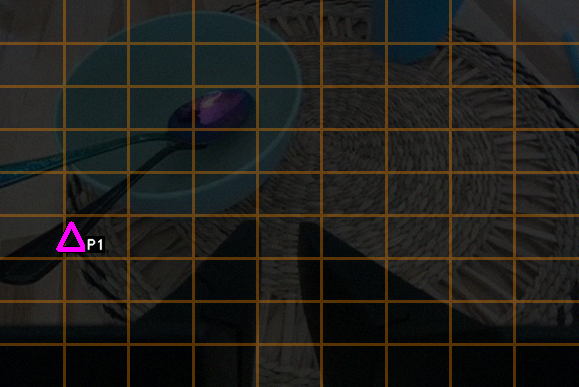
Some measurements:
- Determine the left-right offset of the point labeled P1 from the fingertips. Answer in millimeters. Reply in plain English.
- From here, 80 mm to the left.
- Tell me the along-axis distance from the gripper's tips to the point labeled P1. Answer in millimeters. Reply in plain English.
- Close to 53 mm.
